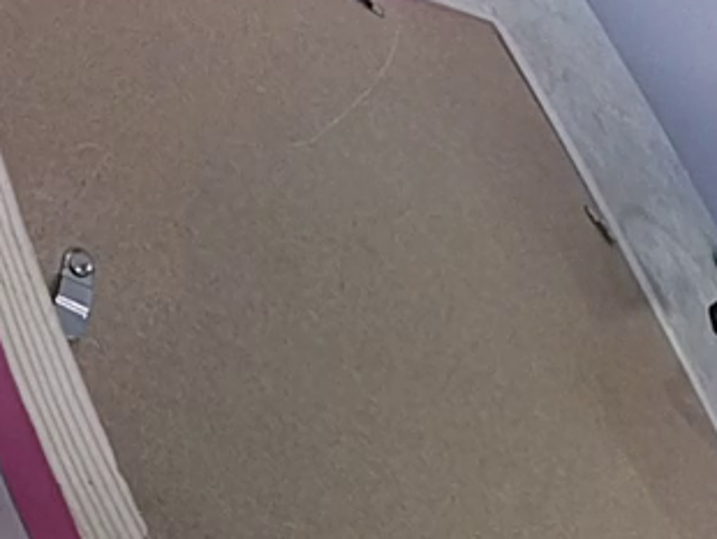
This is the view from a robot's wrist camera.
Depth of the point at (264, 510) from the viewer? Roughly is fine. 17 cm
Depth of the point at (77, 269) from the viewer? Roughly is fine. 17 cm
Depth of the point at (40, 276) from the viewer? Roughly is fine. 15 cm
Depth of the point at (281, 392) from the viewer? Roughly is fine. 19 cm
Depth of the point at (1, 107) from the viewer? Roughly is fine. 17 cm
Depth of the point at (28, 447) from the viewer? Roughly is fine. 14 cm
